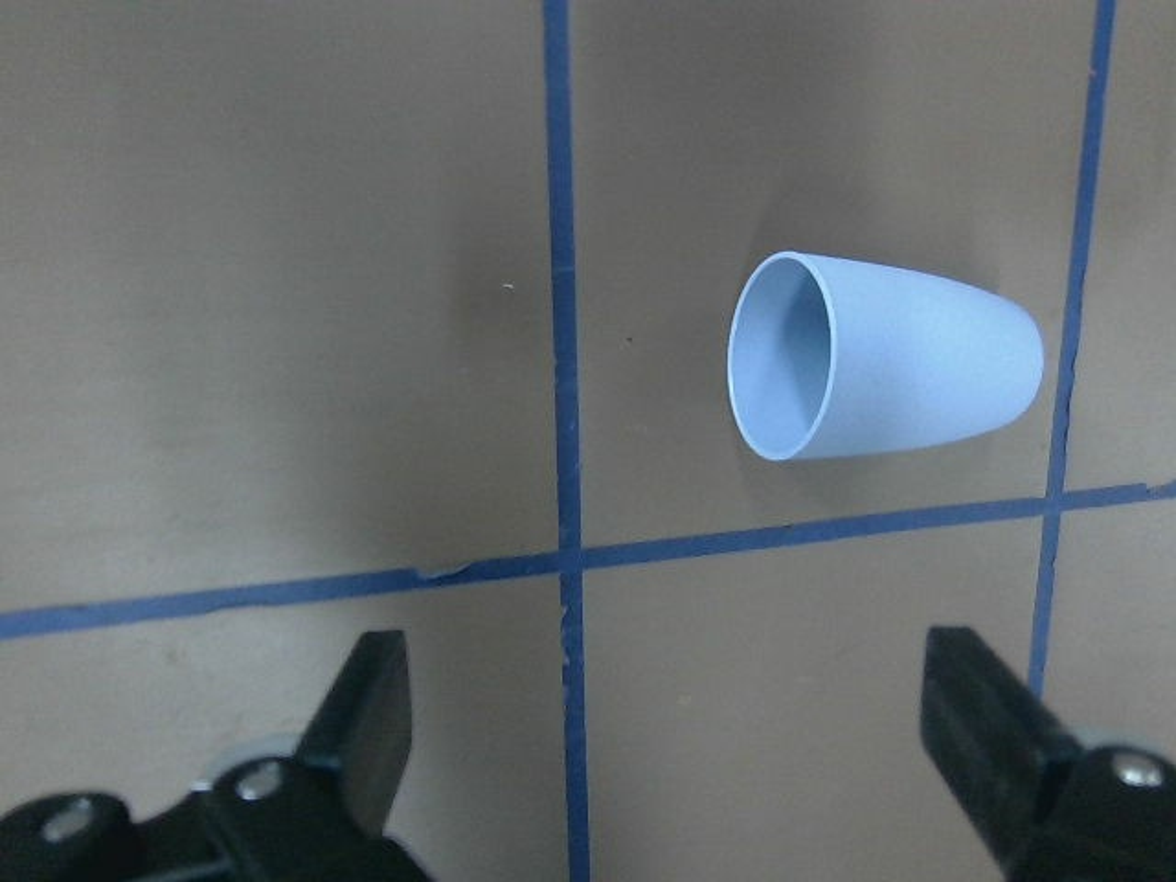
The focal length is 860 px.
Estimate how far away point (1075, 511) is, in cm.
42.3
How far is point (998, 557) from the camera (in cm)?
41.8
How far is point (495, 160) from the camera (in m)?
0.324
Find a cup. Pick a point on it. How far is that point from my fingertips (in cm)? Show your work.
Where the fingertips would meet: at (664, 646), depth: about 15.9 cm
Cup: at (855, 357), depth: about 29.8 cm
Ahead = object depth - fingertip depth = 29.8 - 15.9 = 13.9 cm
Right of the fingertips: about 7.6 cm
Down from the fingertips: about -6.7 cm
Total distance = sqrt(ahead^2 + right^2 + down^2) = sqrt(13.9^2 + 7.6^2 + (-6.7)^2) = 17.2 cm
